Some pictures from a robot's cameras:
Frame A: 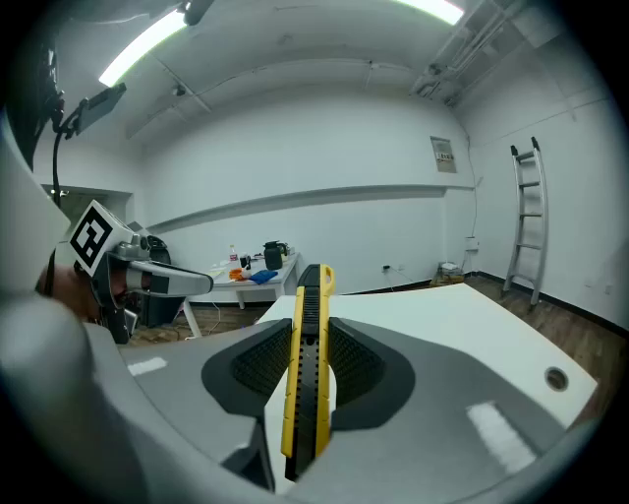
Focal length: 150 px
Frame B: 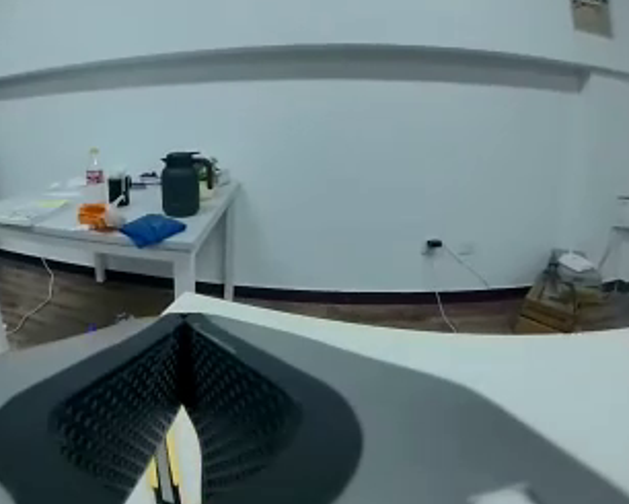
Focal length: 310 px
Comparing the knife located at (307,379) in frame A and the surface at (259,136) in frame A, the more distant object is the surface at (259,136) in frame A.
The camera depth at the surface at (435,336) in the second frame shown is 0.52 meters.
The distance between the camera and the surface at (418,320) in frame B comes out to 1.93 meters.
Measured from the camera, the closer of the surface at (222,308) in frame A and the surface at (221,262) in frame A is the surface at (221,262) in frame A.
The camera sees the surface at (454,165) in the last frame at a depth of 1.78 meters.
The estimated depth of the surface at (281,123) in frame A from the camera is 1.55 meters.
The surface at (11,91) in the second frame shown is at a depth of 1.27 meters.
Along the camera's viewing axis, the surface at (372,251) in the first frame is 1.88 meters out.
